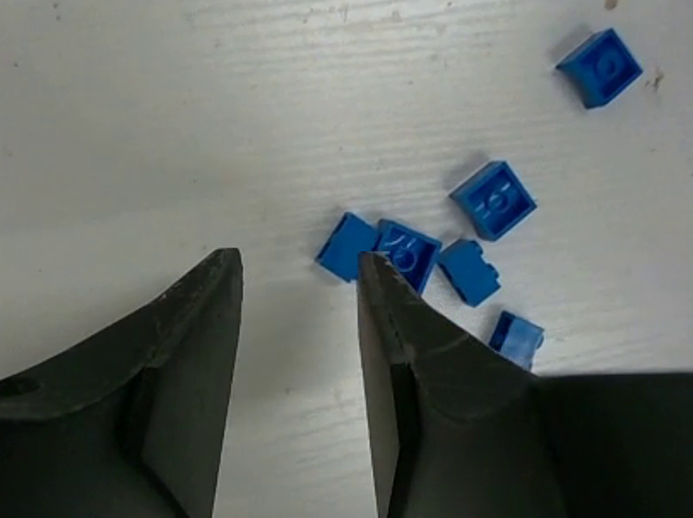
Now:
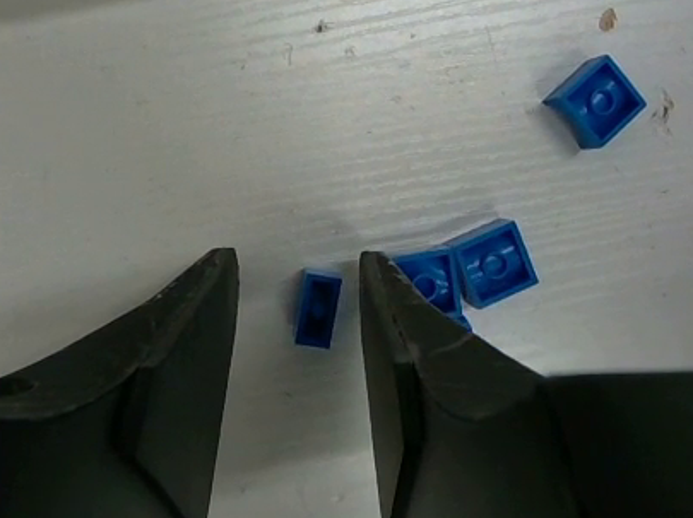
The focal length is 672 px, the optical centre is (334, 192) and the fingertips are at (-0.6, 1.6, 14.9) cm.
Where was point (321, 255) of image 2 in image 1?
[363, 186]
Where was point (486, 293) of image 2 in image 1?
[497, 227]
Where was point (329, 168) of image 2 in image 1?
[374, 113]
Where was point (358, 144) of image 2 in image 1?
[400, 94]
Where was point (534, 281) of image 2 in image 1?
[532, 213]
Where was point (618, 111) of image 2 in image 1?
[619, 76]
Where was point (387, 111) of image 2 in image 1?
[425, 67]
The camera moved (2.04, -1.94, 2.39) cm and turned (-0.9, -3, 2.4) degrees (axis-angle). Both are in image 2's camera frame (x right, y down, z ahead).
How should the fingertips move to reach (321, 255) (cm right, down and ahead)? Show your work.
In image 1: (363, 186)
Lens distortion: small
Without the rotation = (363, 186) rotated by (0.9, 3, -2.4) degrees = (398, 173)
Parallax in y = 173 - 255 = -82 px
Pixels from centre = 173 - 192 = -19 px
Depth = (focal length · move down - pixels from centre · move ahead) / parallax = (672 · (-1.94) - (-19) · 2.39) / (-82) = (-1303.68 - (-45.41)) / (-82) = -1258.27 / (-82) = 15.3 cm
Right of the camera = (x - centre x) · depth / focal length = (321 - 334) · 15.3 / 672 = -0.3 cm
Down from the camera = (y - centre y) · depth / focal length = (255 - 192) · 15.3 / 672 = 1.4 cm
Offset = (right, down, depth) - fingertips = (-0.3, 1.4, 15.3) - (-0.6, 1.6, 14.9) = (0.3, -0.2, 0.4) cm
Between the fingers? yes
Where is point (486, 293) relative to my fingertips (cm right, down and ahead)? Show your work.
In image 1: (497, 227)
Lens distortion: small
Without the rotation = (497, 227) rotated by (0.9, 3, -2.4) degrees = (536, 209)
Parallax in y = 209 - 293 = -84 px
Pixels from centre = 209 - 192 = 17 px
Depth = (focal length · move down - pixels from centre · move ahead) / parallax = (672 · (-1.94) - 17 · 2.39) / (-84) = (-1303.68 - 40.63) / (-84) = -1344.31 / (-84) = 16.0 cm
Right of the camera = (x - centre x) · depth / focal length = (486 - 334) · 16.0 / 672 = 3.6 cm
Down from the camera = (y - centre y) · depth / focal length = (293 - 192) · 16.0 / 672 = 2.4 cm
Offset = (right, down, depth) - fingertips = (3.6, 2.4, 16.0) - (-0.6, 1.6, 14.9) = (4.2, 0.8, 1.1) cm
Between the fingers? maybe
